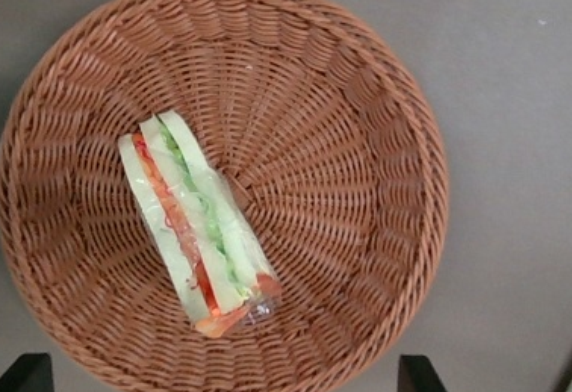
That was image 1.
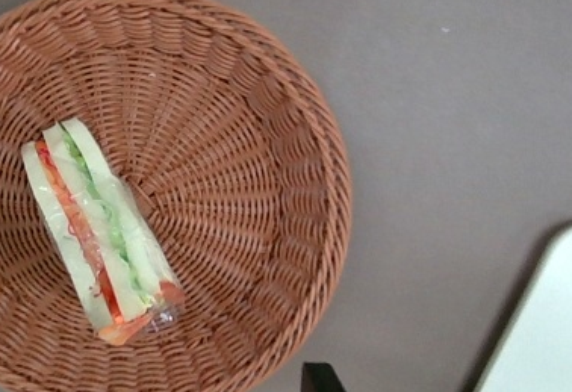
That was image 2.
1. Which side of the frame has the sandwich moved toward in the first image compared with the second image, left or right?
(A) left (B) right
(B) right
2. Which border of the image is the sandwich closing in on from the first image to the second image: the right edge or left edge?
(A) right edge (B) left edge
(B) left edge
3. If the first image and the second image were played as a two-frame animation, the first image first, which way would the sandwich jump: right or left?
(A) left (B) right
(A) left
